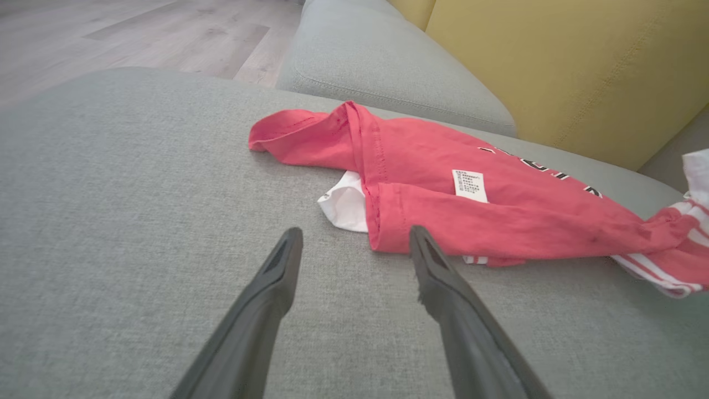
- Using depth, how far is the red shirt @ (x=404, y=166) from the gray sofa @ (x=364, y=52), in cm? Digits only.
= 51.6
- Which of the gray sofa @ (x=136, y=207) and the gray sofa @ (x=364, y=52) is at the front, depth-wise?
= gray sofa @ (x=136, y=207)
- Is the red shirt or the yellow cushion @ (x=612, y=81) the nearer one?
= red shirt
